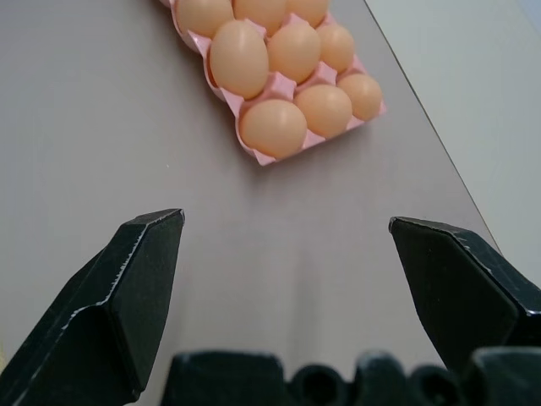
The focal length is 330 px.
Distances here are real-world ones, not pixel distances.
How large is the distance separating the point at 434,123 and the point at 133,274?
35.6 cm

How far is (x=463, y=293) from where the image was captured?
0.069m

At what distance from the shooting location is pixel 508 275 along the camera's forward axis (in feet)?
0.204

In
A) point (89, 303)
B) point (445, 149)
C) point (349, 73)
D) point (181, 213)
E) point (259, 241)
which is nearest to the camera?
point (89, 303)

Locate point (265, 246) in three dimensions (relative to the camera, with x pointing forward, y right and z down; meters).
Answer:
(0.213, 0.000, 0.028)

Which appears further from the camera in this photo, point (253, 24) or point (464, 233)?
point (253, 24)

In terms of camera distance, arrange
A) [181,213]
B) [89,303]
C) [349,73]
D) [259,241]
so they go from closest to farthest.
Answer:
[89,303]
[181,213]
[259,241]
[349,73]

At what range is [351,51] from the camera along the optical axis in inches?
10.53

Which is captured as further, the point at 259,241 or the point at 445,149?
the point at 445,149

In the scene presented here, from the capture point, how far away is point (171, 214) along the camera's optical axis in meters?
0.091

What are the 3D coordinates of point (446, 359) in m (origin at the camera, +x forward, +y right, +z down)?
(0.075, 0.041, 0.036)

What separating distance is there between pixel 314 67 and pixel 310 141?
0.204 feet

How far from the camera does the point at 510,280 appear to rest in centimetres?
6.1

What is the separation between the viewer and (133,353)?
0.206 feet

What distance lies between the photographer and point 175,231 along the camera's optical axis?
95 mm

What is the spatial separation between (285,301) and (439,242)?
0.139 m

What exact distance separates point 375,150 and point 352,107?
0.170ft

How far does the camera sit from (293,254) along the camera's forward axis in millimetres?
218

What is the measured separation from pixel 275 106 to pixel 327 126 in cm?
4.2

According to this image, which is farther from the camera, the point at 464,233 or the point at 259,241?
the point at 259,241

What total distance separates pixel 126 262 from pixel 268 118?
16.6cm

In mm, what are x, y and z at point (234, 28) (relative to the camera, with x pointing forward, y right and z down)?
(216, -21, -113)

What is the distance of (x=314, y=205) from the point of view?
0.785ft
